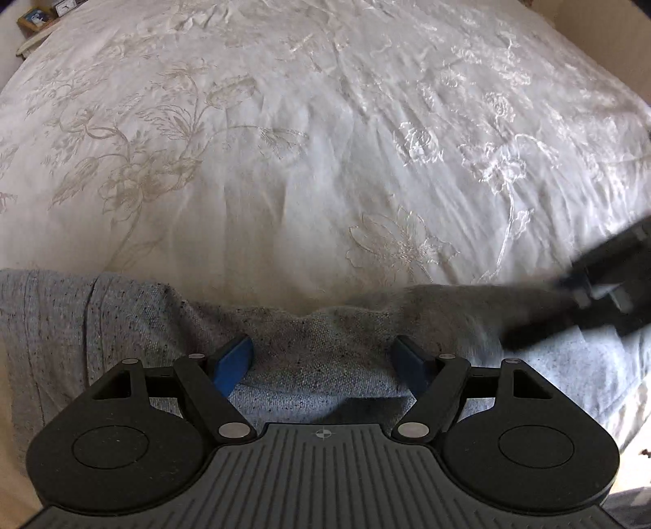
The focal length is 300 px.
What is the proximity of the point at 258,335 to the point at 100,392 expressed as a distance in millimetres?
85

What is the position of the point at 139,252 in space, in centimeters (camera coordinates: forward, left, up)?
(18.5, 13.2, 1.5)

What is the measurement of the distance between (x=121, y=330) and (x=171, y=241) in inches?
3.16

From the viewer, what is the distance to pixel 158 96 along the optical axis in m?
0.256

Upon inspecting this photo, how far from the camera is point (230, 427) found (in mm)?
62

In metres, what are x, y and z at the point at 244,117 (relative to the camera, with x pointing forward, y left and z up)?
(0.248, 0.075, 0.145)

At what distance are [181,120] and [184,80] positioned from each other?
0.079 metres

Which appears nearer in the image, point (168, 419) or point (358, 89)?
point (168, 419)

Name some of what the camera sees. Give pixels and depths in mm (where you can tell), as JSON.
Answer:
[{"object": "white embroidered bedspread", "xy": [305, 142], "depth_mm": 241}, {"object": "grey speckled pants", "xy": [121, 325]}]

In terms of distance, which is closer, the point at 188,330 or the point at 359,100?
the point at 188,330

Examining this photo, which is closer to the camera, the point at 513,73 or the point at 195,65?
the point at 195,65

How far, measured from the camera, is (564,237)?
23.4 cm

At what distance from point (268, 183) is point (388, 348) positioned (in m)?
0.150

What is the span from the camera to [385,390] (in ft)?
0.450

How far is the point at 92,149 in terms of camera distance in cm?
22.5

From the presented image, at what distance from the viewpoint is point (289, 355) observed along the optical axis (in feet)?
0.459

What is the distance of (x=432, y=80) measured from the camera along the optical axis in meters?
0.299

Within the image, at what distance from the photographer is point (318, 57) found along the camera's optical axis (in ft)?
0.968
